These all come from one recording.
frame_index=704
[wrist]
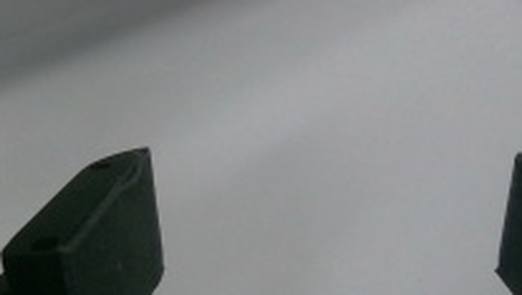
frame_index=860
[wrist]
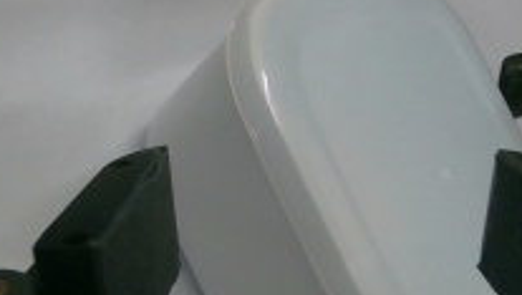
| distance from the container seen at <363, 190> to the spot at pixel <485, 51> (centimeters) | 28.0 |
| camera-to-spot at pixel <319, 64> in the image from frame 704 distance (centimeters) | 22.8 |
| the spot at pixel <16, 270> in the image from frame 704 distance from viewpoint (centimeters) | 7.2 |
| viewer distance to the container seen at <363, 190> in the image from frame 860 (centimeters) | 13.5 |
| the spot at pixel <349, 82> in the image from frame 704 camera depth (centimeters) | 22.6 |
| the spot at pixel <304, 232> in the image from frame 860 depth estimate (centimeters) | 12.7 |
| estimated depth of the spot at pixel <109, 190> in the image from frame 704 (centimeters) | 8.9 |
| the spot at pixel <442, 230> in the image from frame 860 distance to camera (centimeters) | 14.8 |
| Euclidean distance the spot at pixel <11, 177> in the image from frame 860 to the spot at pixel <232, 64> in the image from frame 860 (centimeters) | 6.5 |
